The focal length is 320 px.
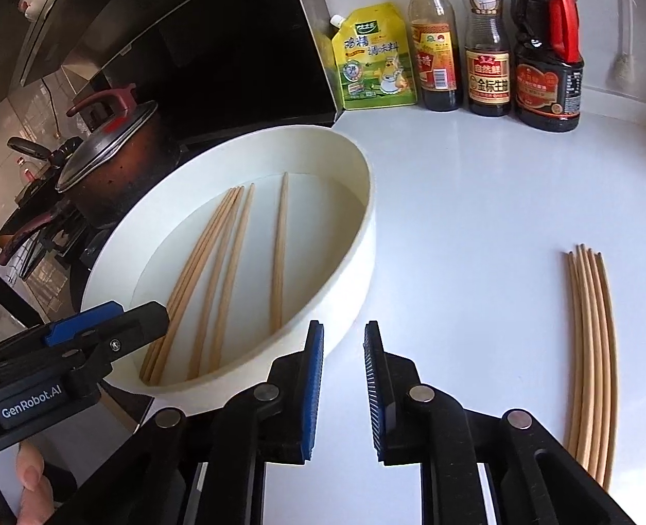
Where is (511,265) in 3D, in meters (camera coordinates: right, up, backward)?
(0.151, -0.003, -0.222)

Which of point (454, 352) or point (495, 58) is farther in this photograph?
point (495, 58)

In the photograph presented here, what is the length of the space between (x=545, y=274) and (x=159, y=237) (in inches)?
15.92

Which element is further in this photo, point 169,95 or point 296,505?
point 169,95

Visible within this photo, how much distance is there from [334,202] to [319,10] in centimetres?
34.5

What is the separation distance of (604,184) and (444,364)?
10.81 inches

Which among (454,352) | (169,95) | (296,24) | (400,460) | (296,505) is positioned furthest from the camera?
(169,95)

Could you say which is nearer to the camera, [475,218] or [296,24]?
[475,218]

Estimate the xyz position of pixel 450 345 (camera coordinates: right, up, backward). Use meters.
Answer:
(0.087, -0.058, -0.201)

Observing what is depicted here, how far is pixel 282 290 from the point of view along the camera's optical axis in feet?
0.810

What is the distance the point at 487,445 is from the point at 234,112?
0.629m

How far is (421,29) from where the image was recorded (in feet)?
1.048

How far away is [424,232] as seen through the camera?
27.2cm

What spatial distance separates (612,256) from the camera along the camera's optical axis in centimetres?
18.8

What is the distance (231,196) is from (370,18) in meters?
0.356

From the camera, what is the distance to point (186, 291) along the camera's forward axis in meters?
0.272

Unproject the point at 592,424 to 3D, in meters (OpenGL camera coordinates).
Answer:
(0.165, -0.102, -0.123)

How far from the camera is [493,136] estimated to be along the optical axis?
13.29 inches

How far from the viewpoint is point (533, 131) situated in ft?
1.066

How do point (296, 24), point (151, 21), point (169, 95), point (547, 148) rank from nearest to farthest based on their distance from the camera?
1. point (547, 148)
2. point (296, 24)
3. point (151, 21)
4. point (169, 95)

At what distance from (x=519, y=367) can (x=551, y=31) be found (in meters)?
0.378

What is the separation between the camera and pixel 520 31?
10.21 inches

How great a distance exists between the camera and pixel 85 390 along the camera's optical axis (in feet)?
0.277
